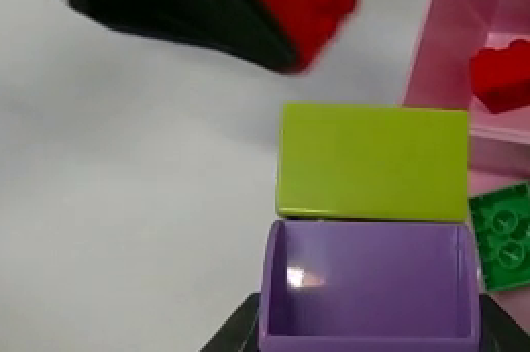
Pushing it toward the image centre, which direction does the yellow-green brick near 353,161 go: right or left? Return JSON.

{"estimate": "left"}

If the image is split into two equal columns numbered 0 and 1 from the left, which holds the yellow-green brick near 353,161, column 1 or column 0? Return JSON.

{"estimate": "column 1"}

